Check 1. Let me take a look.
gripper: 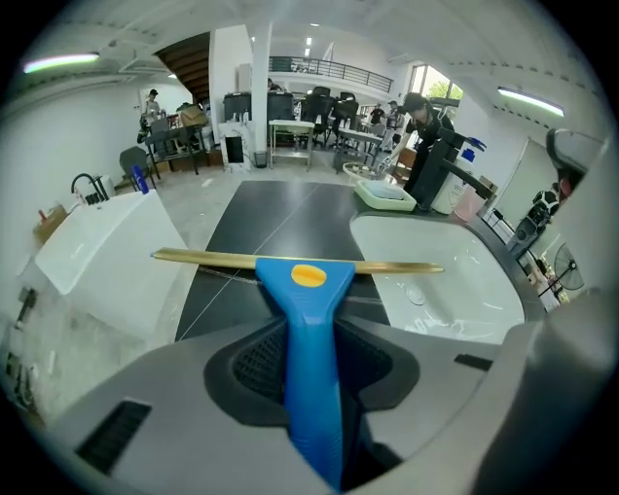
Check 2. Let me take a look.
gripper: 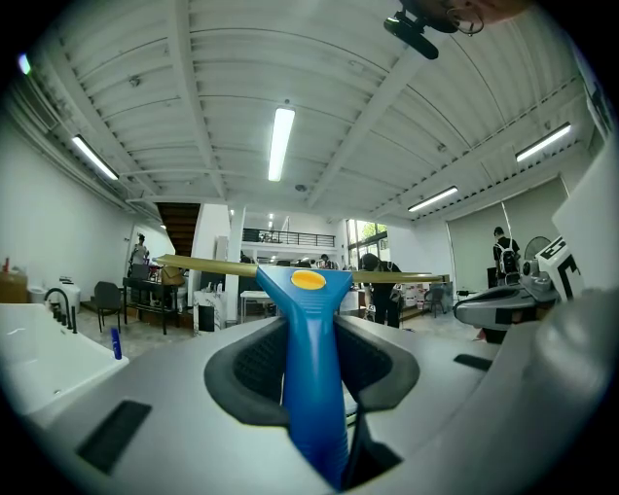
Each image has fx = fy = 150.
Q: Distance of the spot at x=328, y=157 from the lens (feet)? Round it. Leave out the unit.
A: 8
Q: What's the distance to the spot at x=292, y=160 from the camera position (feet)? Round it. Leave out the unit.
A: 8
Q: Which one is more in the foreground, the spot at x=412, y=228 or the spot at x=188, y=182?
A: spot at x=188, y=182
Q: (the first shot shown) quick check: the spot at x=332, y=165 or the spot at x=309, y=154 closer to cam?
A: spot at x=309, y=154
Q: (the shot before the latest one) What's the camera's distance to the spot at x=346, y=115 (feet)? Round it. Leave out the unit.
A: 8
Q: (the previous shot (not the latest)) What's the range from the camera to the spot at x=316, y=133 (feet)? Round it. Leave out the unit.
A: 9
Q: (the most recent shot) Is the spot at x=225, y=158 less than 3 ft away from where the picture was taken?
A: No.
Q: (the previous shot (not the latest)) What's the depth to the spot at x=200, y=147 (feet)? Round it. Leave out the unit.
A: 8
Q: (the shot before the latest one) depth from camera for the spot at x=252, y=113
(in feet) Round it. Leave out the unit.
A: 7
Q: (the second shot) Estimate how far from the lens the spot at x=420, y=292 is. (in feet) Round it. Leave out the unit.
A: 13
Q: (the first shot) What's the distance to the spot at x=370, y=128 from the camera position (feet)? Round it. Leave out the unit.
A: 10
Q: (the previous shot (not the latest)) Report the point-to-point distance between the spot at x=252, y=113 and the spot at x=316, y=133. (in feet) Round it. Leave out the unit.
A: 5
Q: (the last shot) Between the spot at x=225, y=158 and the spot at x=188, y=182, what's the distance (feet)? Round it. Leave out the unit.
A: 5
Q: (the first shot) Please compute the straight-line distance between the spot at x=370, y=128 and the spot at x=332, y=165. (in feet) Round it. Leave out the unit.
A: 5
